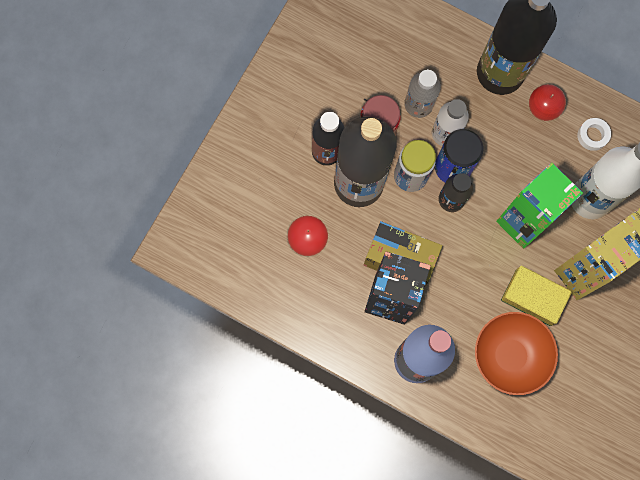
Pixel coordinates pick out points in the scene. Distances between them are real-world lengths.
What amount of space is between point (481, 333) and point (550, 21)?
517 millimetres

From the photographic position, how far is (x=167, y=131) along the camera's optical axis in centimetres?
247.0

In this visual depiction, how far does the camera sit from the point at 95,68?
249.9 cm

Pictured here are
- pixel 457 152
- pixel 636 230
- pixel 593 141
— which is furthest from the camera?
pixel 593 141

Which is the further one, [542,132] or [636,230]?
[542,132]

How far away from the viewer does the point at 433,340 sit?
1.47 meters

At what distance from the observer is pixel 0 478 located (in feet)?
7.54

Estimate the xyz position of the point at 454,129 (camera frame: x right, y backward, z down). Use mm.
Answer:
(226, -1755, -186)

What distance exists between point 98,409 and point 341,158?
1023mm

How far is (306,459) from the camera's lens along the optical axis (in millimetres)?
2321

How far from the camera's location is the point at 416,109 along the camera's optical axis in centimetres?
181.8

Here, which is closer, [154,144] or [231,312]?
[231,312]

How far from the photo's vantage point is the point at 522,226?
173.0 centimetres

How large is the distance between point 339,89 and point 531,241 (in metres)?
0.43

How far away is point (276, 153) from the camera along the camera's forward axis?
1838 millimetres

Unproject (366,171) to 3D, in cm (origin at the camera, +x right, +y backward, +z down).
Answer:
(7.1, -159.5, -10.5)

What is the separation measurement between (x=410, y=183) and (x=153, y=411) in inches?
35.79
